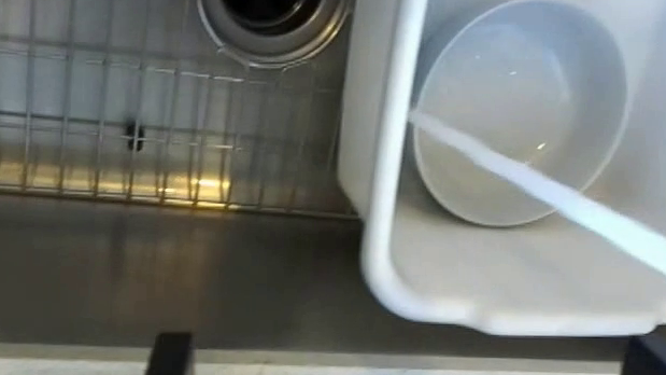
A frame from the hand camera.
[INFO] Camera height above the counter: 39.4 centimetres
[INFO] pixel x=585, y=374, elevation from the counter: 0.0 centimetres
